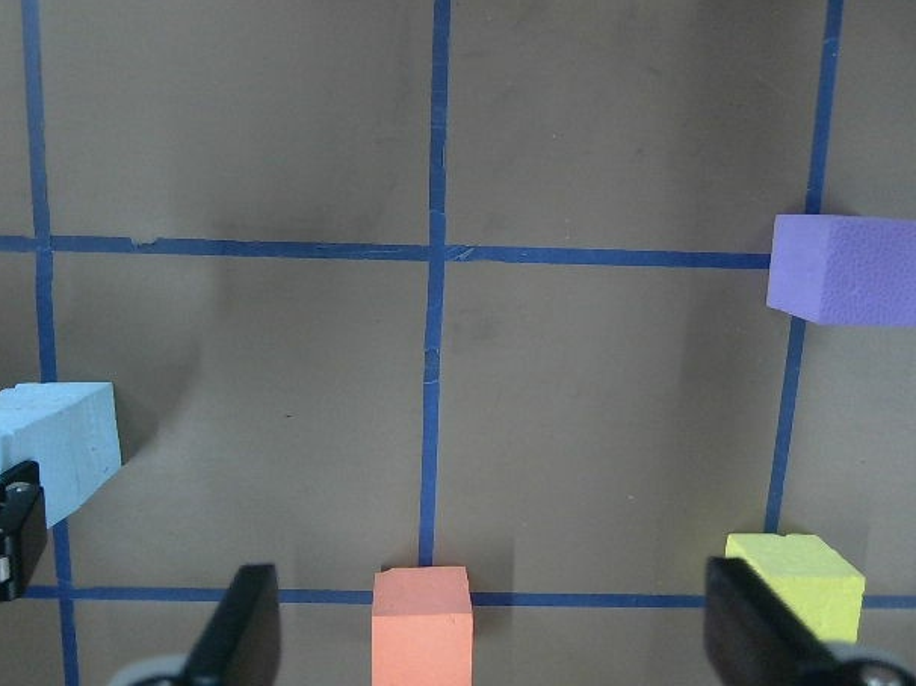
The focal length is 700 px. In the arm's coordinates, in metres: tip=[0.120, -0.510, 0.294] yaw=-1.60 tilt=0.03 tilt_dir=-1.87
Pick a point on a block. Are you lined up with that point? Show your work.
Block: at (420, 603)
Spot straight below the gripper: (443, 358)
Offset right in the picture: about -0.019 m
Offset up in the picture: about -0.149 m
Picture right, in the arm's axes = (cos(yaw), sin(yaw)) = (cos(-1.60), sin(-1.60)) = (-0.029, -1.000)
Picture up, in the arm's axes = (-sin(yaw), cos(yaw)) = (1.000, -0.029)
Move = offset right * picture right + offset up * picture up = -0.019 * (-0.029, -1.000) + (-0.149) * (1.000, -0.029) = (-0.148, 0.023) m
Goal = tip + move = (0.120, -0.510) + (-0.148, 0.023) = (-0.028, -0.487) m
Length of the move = sqrt((-0.148)^2 + 0.023^2) = 0.150 m
Lined up (within 0.02 m)? 0.150 >= 0.02, so no
